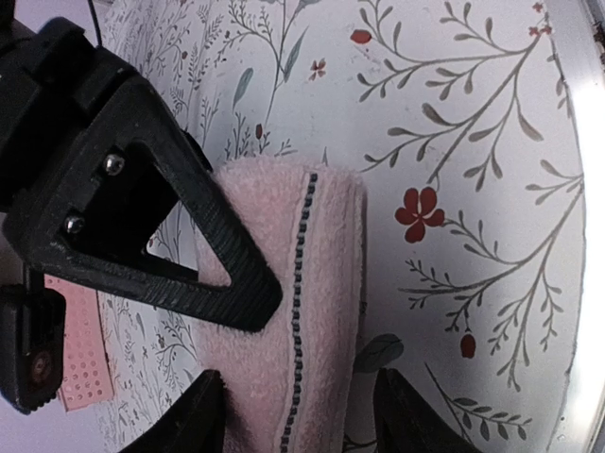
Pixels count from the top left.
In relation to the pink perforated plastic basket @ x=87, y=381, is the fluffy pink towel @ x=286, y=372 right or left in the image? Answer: right
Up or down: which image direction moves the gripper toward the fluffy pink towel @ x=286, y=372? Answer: up
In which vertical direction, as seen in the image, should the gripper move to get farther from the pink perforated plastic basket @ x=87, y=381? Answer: up
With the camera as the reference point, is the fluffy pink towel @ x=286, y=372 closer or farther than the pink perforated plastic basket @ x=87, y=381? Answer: closer
